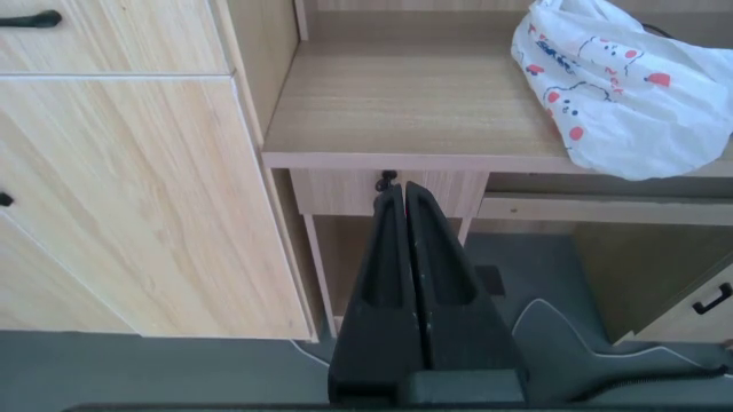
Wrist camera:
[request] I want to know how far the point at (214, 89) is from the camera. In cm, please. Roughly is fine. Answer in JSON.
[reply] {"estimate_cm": 45}
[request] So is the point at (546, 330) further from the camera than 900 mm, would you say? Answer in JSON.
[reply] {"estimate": true}
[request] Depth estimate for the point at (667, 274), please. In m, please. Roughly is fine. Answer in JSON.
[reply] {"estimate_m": 0.85}
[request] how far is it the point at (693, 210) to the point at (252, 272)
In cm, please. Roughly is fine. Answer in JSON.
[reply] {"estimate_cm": 80}
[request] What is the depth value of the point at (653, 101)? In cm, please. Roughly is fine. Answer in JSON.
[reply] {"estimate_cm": 45}
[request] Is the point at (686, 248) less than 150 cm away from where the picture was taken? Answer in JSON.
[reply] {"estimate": true}
